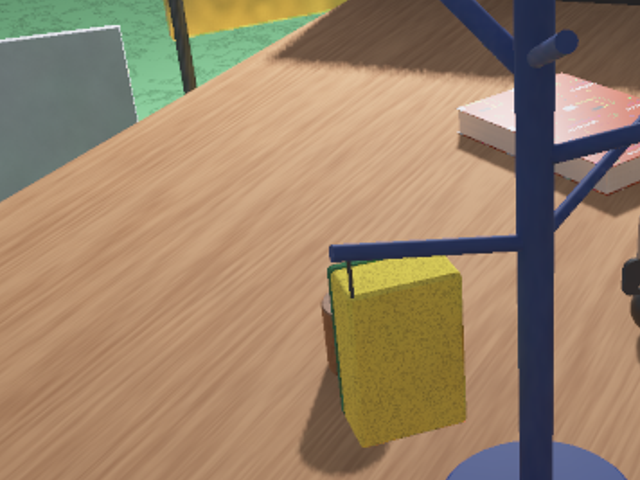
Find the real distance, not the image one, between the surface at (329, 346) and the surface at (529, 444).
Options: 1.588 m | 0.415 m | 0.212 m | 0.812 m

0.212 m

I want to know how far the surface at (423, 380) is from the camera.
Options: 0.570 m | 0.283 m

0.570 m

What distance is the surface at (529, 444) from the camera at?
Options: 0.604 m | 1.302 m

0.604 m

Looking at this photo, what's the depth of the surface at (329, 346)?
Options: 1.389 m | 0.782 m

0.782 m

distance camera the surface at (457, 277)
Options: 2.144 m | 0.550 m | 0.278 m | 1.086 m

0.550 m

